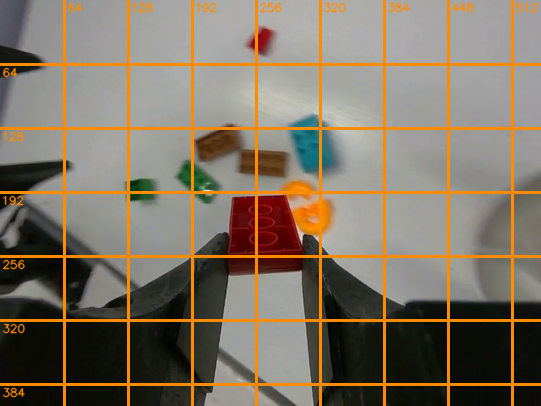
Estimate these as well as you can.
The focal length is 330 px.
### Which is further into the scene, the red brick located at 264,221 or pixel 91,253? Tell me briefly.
Pixel 91,253, I'd say.

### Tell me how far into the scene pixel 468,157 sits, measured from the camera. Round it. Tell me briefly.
About 0.34m.

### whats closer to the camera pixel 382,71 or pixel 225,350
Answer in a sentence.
Pixel 382,71 is closer to the camera.

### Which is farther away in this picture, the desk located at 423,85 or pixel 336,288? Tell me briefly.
the desk located at 423,85

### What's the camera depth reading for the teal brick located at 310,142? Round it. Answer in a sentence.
The depth is 0.37m.

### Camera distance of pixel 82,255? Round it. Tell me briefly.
Somewhere near 0.56m.

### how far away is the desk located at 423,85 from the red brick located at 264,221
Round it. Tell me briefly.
About 0.28m, straight-line.

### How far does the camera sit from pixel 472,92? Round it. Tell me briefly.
About 0.34m from the camera.

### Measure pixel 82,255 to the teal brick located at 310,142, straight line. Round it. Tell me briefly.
About 0.45m.

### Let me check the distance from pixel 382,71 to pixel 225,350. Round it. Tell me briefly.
Around 0.41m.

